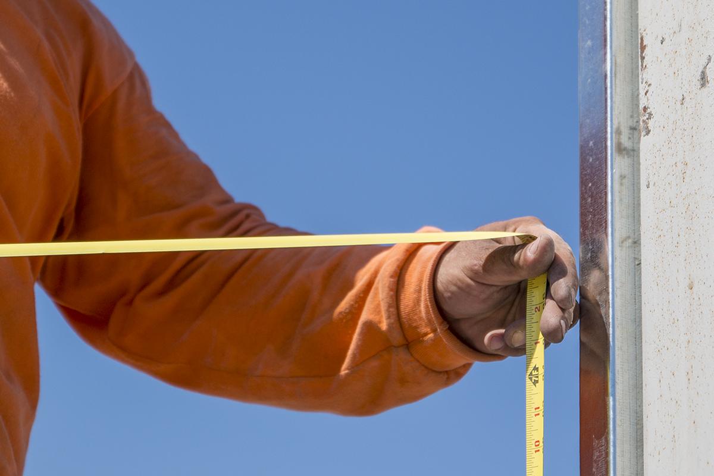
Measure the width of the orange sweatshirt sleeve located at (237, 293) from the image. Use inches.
5.5
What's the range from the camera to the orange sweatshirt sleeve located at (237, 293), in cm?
112.1
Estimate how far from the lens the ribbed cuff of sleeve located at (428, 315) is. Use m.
0.974
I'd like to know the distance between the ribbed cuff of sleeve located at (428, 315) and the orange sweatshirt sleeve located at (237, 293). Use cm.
20.5
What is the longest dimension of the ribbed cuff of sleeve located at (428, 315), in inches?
3.8
